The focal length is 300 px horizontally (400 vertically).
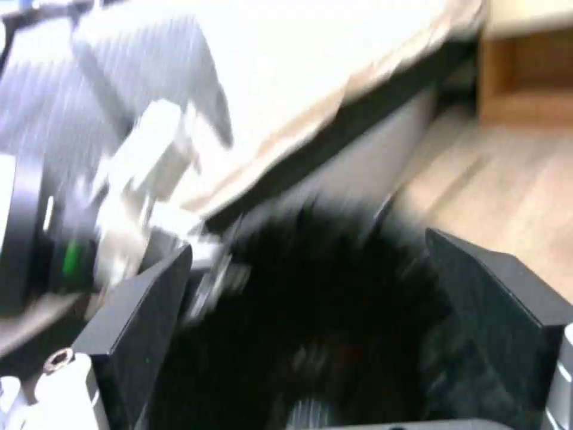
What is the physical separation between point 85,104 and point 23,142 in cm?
8.4

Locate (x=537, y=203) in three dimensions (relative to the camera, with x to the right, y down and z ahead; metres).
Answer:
(0.682, -0.017, 0.792)

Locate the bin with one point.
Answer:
(335, 311)

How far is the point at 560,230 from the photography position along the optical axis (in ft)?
2.299

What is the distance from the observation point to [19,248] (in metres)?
0.153

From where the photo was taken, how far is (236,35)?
0.543 meters

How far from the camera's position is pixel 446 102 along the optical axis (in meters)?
1.315

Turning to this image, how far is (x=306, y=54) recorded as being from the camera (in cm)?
63.4

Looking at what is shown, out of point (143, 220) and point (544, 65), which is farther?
point (544, 65)

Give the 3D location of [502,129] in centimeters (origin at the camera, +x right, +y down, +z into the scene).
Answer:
(84.5, -24.2, 114.0)

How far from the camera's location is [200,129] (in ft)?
1.695

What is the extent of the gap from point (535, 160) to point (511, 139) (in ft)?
0.522

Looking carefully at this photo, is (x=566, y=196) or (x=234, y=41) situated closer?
(x=234, y=41)

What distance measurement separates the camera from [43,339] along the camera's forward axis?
1.542 feet

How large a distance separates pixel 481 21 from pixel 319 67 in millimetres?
777

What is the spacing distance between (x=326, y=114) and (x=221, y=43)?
29.2 centimetres

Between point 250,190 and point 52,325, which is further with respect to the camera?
point 250,190

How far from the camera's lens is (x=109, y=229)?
183 millimetres
